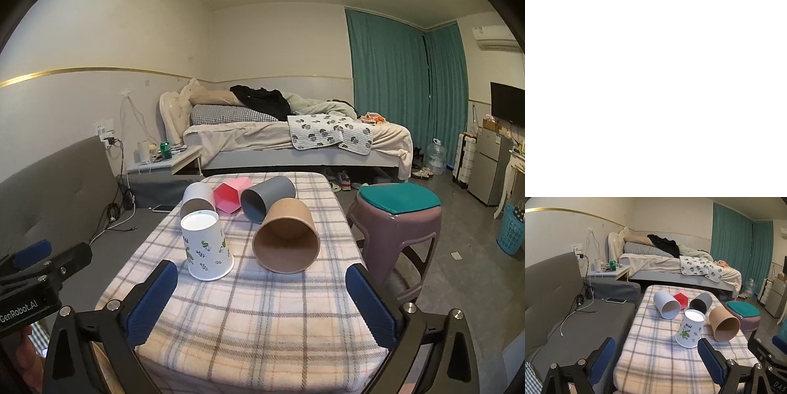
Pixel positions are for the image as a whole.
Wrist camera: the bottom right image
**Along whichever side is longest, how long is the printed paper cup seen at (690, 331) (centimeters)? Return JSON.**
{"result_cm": 10.2}

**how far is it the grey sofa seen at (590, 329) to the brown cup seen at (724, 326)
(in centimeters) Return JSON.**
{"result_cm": 66.5}

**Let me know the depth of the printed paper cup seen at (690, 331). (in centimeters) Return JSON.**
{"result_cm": 25.3}

